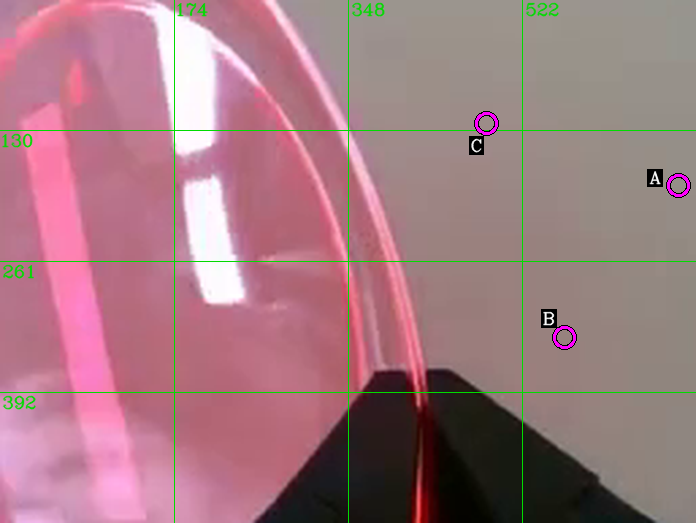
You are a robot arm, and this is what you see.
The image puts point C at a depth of 0.198 m.
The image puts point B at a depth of 0.186 m.
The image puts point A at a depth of 0.179 m.
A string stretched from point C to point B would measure 0.051 m.
